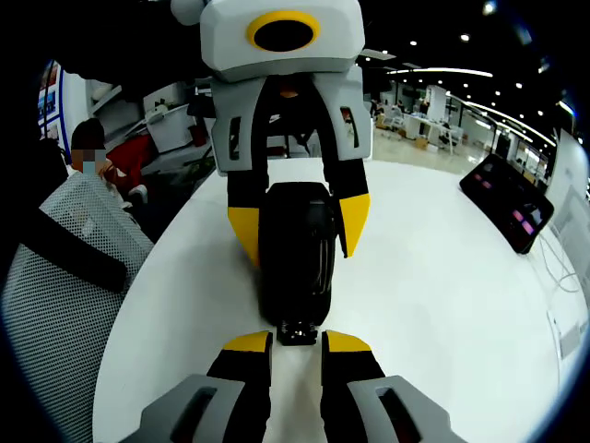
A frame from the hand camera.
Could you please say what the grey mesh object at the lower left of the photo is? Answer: It appears to be the mesh backrest of a chair.
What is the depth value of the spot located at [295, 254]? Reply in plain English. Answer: Its depth is about 109 millimetres.
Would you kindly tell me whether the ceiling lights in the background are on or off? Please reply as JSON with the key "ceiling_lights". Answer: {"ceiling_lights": "on"}
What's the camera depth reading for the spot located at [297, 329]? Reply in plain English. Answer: The camera is 125 millimetres from the spot located at [297, 329].
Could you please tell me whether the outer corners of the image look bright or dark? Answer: The outer corners look dark, as if shaded by a wide-angle lens.
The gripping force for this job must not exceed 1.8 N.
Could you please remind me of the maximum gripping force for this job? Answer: 1.8 N
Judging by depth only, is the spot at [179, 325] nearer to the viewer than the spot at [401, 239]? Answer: yes
